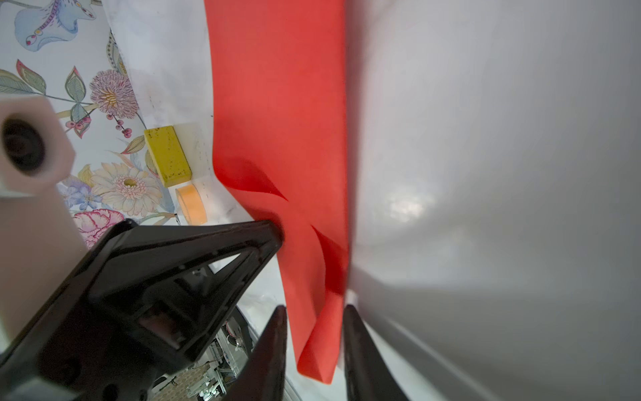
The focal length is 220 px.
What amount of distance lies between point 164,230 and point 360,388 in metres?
0.117

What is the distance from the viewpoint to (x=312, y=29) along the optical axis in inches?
2.43

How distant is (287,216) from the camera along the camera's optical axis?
113 millimetres

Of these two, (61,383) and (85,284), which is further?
(85,284)

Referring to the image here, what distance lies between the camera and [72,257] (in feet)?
0.376

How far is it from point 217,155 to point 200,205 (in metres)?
0.161

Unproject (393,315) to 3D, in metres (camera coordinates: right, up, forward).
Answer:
(0.030, -0.043, 0.083)

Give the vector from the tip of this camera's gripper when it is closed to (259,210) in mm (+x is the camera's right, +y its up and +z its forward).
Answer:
(-30, 39, 36)

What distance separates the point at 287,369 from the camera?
21.7 centimetres

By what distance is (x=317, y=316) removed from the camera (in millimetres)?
110

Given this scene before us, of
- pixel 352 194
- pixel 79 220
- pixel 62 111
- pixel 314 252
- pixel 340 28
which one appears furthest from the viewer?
pixel 79 220

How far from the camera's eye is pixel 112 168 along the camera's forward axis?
50.1 cm

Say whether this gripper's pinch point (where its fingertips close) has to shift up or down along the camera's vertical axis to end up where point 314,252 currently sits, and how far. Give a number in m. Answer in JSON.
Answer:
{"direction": "up", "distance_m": 0.024}

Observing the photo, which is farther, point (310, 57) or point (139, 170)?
point (139, 170)

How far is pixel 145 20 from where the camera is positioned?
0.704 feet

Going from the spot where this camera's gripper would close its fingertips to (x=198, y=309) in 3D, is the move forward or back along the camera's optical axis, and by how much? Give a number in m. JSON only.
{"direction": "forward", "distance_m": 0.034}

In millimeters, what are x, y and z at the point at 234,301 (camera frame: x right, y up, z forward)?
(-44, -59, 126)

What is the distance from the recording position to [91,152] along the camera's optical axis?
1.555ft

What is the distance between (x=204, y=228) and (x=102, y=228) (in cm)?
58.1

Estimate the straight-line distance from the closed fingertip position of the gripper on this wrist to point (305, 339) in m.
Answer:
0.038

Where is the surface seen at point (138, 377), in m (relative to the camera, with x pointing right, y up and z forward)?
(-0.086, -0.086, 0.110)

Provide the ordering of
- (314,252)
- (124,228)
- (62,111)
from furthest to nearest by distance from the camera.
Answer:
(62,111) > (124,228) > (314,252)

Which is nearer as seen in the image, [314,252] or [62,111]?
[314,252]

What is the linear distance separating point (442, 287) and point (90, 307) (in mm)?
133

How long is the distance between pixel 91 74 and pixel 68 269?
0.533 m

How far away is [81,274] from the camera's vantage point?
0.342 feet
